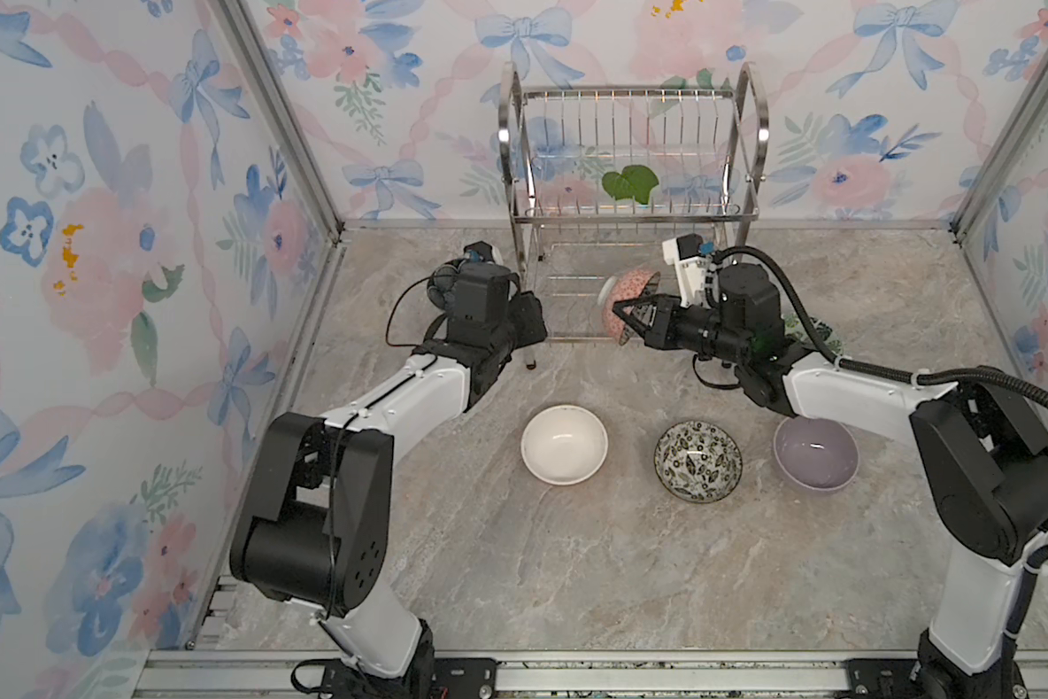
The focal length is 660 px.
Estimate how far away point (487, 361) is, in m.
0.710
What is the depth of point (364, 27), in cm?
97.2
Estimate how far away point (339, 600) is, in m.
0.461
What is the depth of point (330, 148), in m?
1.136
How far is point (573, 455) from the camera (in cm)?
92.0
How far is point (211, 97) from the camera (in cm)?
90.7
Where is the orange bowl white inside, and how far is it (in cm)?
(565, 444), 93.1 cm
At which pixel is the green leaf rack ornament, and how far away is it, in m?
(635, 180), 0.903 m
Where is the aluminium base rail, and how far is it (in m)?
(161, 695), 0.769 m
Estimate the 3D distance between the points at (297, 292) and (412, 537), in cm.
52.4
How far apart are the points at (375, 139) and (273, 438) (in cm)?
75.7
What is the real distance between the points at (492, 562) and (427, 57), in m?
0.738
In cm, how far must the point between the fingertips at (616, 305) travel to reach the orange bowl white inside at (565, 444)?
21.4
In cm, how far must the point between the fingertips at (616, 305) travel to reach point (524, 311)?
12.4
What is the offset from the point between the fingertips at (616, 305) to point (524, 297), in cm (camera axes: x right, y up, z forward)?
-11.8, 1.1, -3.9
